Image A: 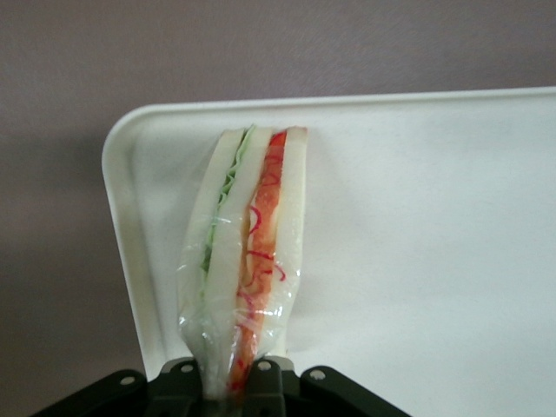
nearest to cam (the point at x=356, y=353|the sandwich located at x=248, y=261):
sandwich located at x=248, y=261
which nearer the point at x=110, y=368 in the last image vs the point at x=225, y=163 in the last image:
point at x=225, y=163 in the last image
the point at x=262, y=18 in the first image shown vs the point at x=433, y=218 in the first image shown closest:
point at x=262, y=18 in the first image shown
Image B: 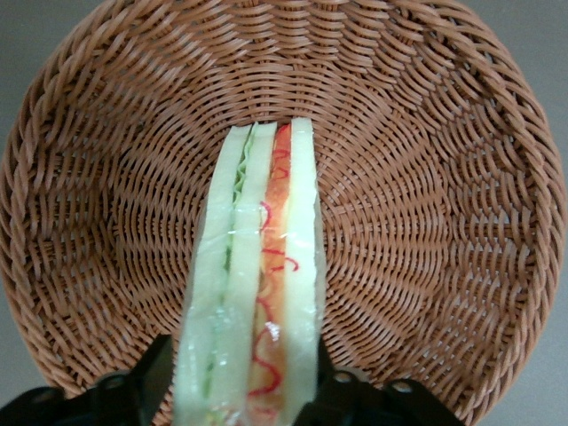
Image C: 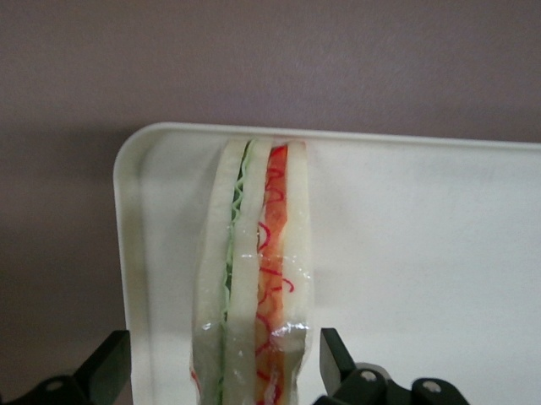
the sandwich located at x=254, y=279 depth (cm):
13.4
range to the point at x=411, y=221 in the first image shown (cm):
22.1
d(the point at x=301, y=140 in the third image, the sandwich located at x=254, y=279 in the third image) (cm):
10.3
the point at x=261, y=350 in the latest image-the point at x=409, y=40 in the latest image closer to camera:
point at x=261, y=350 in the latest image
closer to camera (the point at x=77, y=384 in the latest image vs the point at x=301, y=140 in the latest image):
point at x=77, y=384 in the latest image
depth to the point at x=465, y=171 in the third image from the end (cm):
21.3
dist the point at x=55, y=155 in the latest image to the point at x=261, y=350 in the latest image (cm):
17.3
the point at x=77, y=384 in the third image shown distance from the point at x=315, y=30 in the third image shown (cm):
20.0
